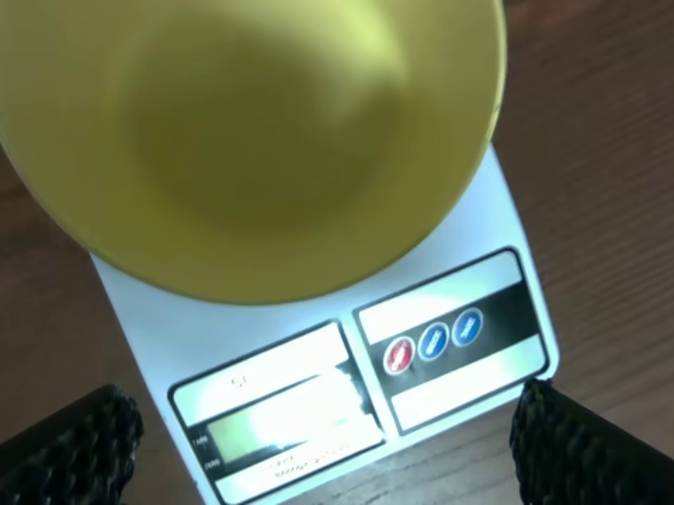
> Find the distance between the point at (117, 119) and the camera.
I'd say 0.13 m.
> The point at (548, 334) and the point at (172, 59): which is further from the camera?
It would be the point at (548, 334).
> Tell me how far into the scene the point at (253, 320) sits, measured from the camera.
It's 0.16 m away.
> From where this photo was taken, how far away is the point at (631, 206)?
0.20 m.
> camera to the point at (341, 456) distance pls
The depth is 0.18 m.
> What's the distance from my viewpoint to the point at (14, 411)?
I'd estimate 0.18 m.
